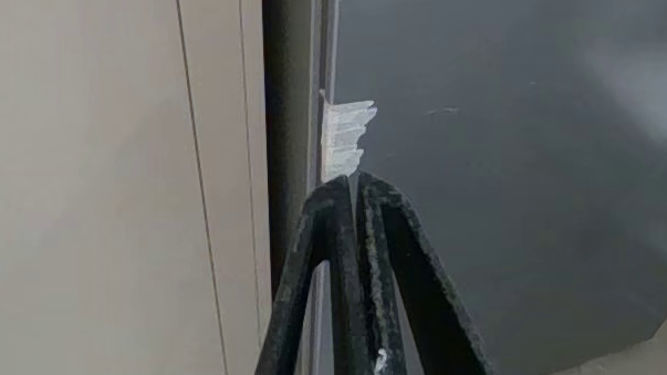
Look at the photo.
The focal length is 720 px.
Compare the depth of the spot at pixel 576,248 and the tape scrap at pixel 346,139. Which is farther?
the spot at pixel 576,248
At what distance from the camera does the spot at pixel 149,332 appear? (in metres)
approximately 0.850 m
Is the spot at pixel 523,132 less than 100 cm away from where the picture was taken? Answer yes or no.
yes
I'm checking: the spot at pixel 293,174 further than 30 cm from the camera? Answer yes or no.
yes
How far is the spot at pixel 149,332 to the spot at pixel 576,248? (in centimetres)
approximately 53.2 cm
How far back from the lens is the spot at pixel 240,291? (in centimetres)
approximately 86.0 cm
